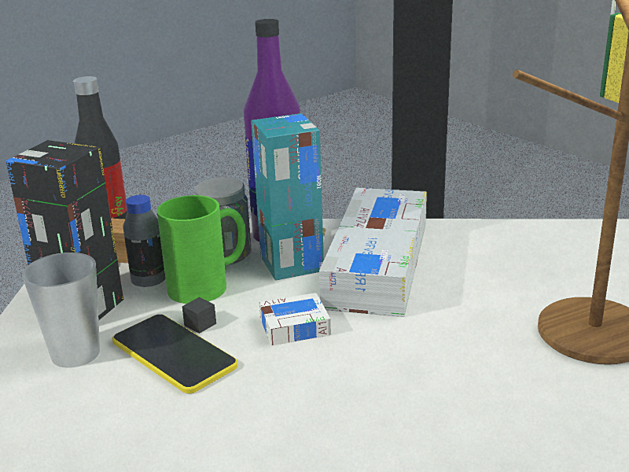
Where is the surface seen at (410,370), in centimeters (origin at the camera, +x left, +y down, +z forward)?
(-10.3, 14.3, 87.5)

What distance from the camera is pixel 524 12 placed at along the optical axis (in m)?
3.79

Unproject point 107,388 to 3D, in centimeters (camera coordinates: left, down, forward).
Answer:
(21.8, 16.0, 86.4)

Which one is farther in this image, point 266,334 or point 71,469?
point 266,334

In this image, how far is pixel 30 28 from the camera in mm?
3591

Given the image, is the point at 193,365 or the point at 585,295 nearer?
the point at 193,365

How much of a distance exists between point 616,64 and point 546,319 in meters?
0.29

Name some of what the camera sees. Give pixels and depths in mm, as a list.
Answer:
- phone (175,353): 903 mm

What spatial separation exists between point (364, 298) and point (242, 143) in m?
3.19

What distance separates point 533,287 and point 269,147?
1.214 feet

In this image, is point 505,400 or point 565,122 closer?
point 505,400

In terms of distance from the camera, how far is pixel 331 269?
0.97 meters

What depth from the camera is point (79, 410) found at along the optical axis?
83.2 centimetres

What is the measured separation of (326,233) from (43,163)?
42.8 cm

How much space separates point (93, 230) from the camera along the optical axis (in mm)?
947

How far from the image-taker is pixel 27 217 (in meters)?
0.93

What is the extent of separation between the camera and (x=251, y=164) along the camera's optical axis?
1109 millimetres

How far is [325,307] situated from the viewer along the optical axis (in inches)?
38.86
